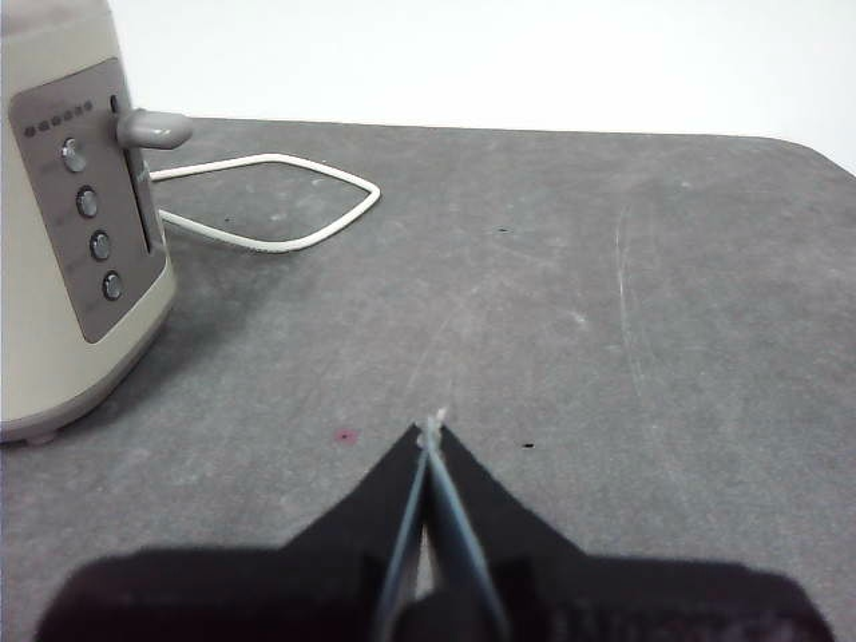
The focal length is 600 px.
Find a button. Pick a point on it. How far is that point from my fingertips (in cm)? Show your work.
Where the fingertips would meet: at (437, 435), depth ≈ 13.4 cm
Button: at (74, 155), depth ≈ 24.8 cm
Forward = object depth - fingertip depth = 24.8 - 13.4 = 11.4 cm
Right of the fingertips ≈ -14.9 cm
Down from the fingertips ≈ -9.3 cm
Distance = sqrt(forward^2 + right^2 + down^2) = sqrt(11.4^2 + (-14.9)^2 + (-9.3)^2) = 20.9 cm
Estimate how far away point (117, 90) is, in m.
0.27
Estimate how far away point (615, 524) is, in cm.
25.3
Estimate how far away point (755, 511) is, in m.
0.26
